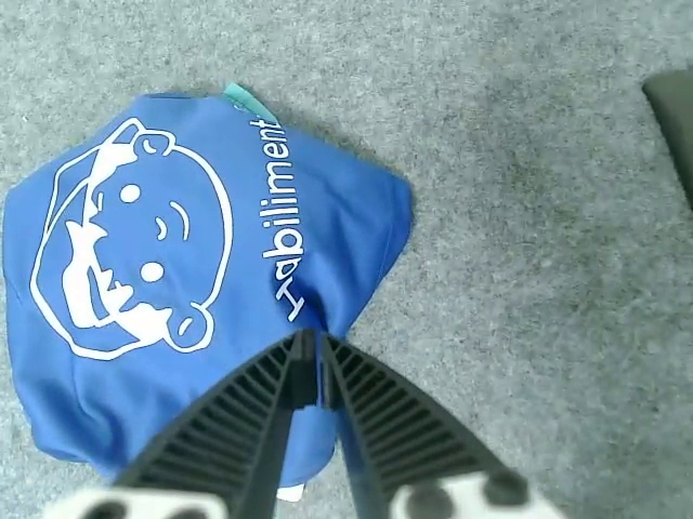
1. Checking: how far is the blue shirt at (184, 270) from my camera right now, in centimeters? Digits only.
25.1
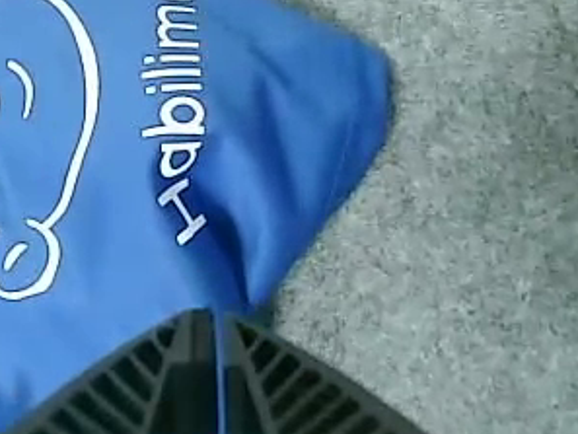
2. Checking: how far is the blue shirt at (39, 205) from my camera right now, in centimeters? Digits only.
28.4
